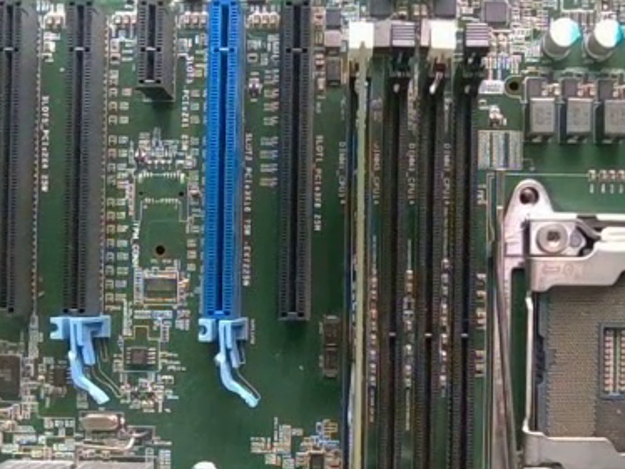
point (338, 277) z-depth	0.19 m
point (167, 329) camera distance	0.19 m
point (162, 94) camera range	0.20 m
estimated 3D distance, point (167, 329) to point (52, 177)	0.06 m
point (445, 9) camera depth	0.20 m
point (9, 302) camera depth	0.19 m
